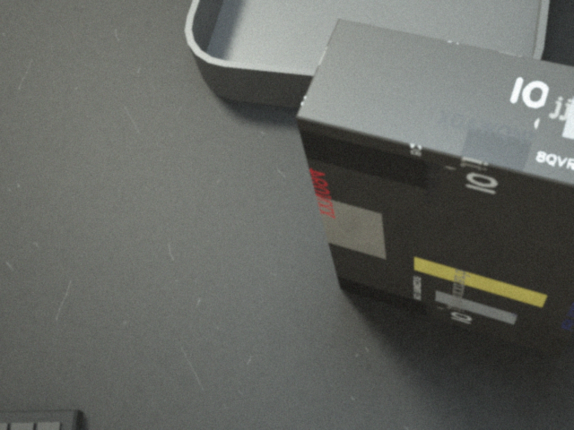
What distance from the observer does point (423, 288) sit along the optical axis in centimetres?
49.5

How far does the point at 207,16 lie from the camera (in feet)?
2.160

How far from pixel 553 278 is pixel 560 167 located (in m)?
0.101

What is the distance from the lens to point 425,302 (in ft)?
1.692

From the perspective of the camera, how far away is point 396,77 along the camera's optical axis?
358 mm

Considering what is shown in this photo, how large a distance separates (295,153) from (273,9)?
0.478 ft

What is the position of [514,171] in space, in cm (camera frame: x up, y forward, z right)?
(1.8, 32.9, 9.6)

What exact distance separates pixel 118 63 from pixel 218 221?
0.611 ft

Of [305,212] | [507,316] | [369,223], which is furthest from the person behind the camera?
[305,212]

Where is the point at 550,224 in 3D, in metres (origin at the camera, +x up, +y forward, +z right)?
(-0.004, 0.358, 0.121)

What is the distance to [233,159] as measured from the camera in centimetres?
62.1

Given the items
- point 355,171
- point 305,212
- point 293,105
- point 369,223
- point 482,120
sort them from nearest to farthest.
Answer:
1. point 482,120
2. point 355,171
3. point 369,223
4. point 305,212
5. point 293,105

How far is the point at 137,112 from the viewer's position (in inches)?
25.78

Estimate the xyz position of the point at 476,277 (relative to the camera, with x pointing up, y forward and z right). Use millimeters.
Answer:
(-36, 446, 108)

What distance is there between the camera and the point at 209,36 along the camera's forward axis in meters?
0.669

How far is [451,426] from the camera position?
50.7cm

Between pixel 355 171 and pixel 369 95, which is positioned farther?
pixel 355 171

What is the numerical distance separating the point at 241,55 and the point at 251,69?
0.068 m

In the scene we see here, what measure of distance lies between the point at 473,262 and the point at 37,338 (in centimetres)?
33.0

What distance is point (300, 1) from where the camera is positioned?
676mm

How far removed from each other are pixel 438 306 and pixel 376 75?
0.680ft

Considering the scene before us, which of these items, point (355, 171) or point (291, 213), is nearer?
point (355, 171)
